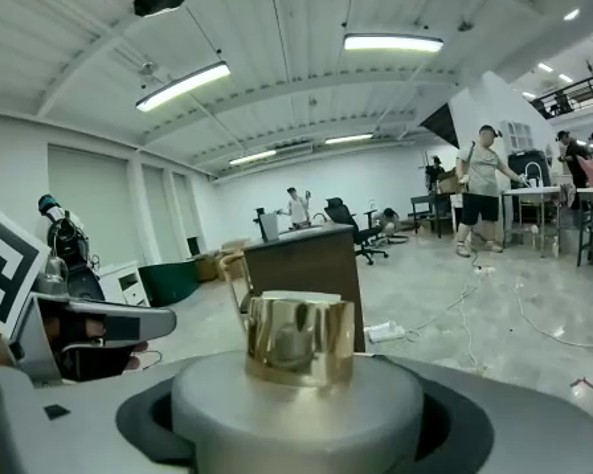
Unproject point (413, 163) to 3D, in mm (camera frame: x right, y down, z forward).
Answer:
(3126, -2040, 4817)

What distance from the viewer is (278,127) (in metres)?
4.051

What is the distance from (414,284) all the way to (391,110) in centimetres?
391.0

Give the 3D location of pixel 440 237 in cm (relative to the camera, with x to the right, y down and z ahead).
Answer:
(273.4, -3.9, 331.6)

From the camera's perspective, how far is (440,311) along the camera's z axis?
1.188 m

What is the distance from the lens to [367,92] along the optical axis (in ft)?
9.993

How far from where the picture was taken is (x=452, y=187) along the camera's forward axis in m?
3.187

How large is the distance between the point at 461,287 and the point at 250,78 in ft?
11.290

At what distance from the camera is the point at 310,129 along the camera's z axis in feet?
13.625

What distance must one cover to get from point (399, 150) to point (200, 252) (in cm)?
577.2

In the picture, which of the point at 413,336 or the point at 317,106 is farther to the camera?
the point at 317,106

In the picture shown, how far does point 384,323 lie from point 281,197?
14.113ft

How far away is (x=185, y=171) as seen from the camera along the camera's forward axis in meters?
4.367

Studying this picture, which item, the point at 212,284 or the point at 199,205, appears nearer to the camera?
the point at 212,284

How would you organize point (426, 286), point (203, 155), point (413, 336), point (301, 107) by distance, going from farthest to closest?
point (203, 155)
point (301, 107)
point (426, 286)
point (413, 336)

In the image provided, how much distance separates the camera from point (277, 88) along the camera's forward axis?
262.5 centimetres

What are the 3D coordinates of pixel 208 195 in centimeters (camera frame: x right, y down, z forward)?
(-235.4, -114.7, 511.9)

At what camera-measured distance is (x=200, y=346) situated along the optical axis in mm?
1414

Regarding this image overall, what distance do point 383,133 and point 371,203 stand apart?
72.76 inches

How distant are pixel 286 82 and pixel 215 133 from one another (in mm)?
1744

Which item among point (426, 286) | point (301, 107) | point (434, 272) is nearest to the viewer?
point (426, 286)

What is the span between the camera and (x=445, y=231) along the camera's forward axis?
3.600 m

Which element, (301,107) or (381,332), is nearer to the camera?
(381,332)
